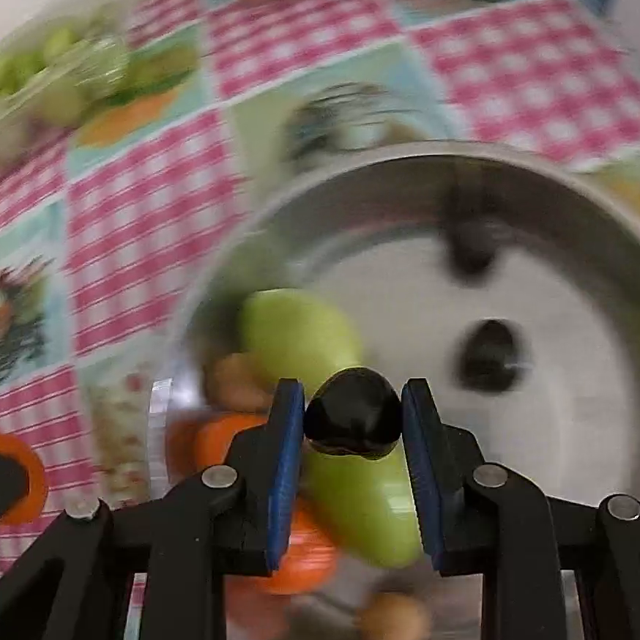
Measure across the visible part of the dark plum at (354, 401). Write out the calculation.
Real size ~ 2.4 cm
Endpoints: (349, 454), (359, 366)
Apparent size = sqrt((359 - 349)**2 + (454 - 366)**2) = 89 px
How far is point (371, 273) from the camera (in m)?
0.196
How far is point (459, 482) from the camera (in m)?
0.077
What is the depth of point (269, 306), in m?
0.170
